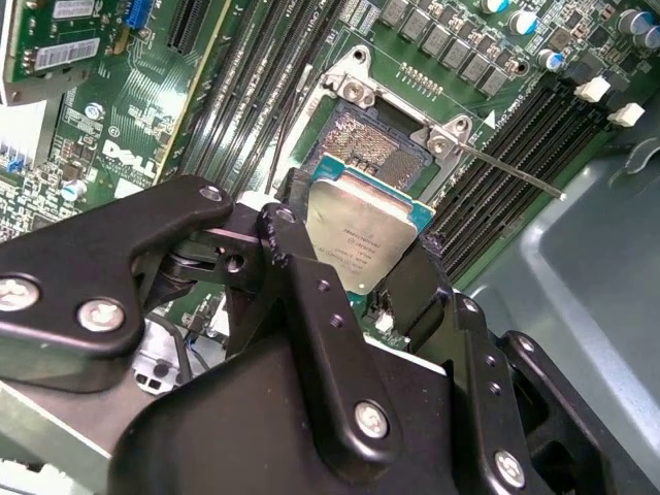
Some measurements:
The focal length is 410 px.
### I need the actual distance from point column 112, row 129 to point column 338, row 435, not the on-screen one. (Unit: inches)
7.5 inches

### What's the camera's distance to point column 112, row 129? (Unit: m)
0.193 metres

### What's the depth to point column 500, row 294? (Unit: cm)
21.0 centimetres

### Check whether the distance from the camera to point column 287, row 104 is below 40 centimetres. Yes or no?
yes

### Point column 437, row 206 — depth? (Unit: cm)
20.8 centimetres

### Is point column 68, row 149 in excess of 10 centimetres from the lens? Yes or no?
yes

